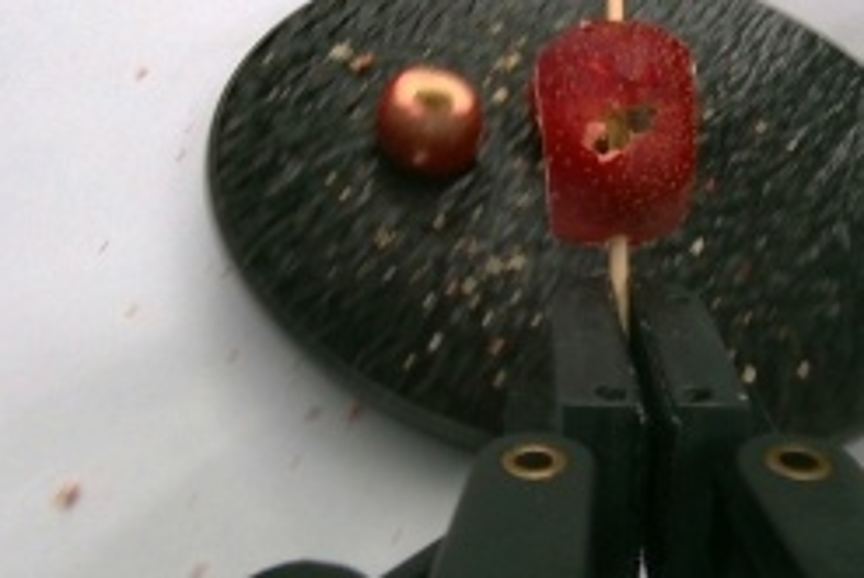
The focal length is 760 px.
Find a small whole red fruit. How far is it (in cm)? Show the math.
Location: (432, 127)
Opposite edges: (430, 68), (430, 176)
Span in the image = 176 - 68 = 108 px
Real span: about 3.1 cm
Distance = focal length * real span / span in the image = 760 * 3.1 / 108 = 21.8 cm
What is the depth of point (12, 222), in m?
0.195
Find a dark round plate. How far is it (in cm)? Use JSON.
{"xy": [404, 271], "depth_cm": 18.5}
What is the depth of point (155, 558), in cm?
14.8
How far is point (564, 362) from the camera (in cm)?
8.4
